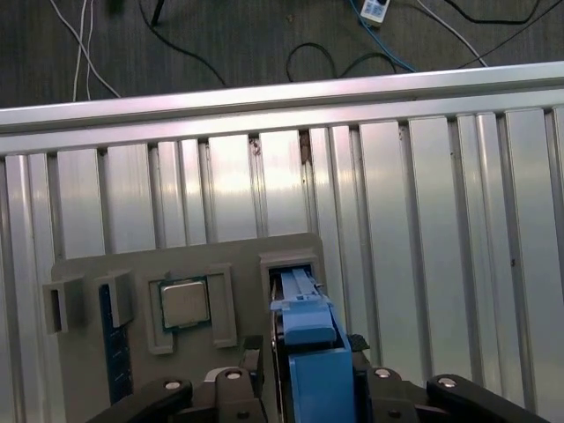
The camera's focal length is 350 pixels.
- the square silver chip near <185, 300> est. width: 3.2cm
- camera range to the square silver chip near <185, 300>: 25.4cm
